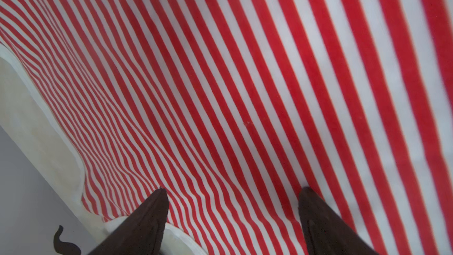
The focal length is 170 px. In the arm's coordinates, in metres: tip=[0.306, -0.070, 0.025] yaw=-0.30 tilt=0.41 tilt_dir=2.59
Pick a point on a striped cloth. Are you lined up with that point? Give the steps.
Striped cloth: pixel (236, 78)
Going straight down, the gripper lands at: (240, 180)
Offset right in the picture ≈ -0.002 m
Offset up in the picture ≈ 0.062 m
Picture right, in the arm's axes = (cos(yaw), sin(yaw)) = (cos(-0.30), sin(-0.30)) = (0.955, -0.296)
Picture up, in the arm's axes = (-sin(yaw), cos(yaw)) = (0.296, 0.955)
Move = offset right × picture right + offset up × picture up = -0.002 × (0.955, -0.296) + 0.062 × (0.296, 0.955) = (0.016, 0.060) m
New position = tip + move = (0.306, -0.070) + (0.016, 0.060) = (0.322, -0.010) m
Distance to move = √(0.016² + 0.060²) = 0.062 m
Lined up (within 0.02 m)? 0.062 ≥ 0.02, so no
